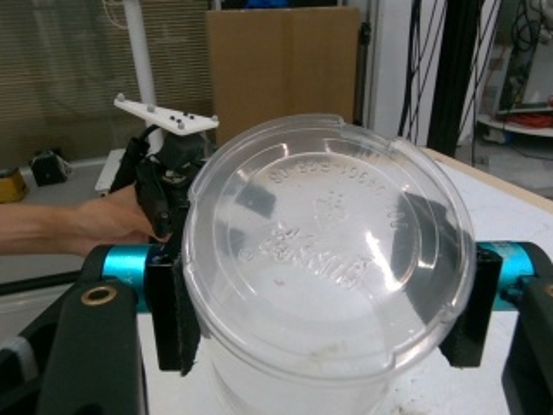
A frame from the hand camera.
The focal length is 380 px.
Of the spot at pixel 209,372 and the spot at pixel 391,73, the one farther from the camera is the spot at pixel 391,73.
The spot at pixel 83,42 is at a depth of 2.0m.
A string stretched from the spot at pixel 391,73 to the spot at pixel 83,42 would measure 1.7m.
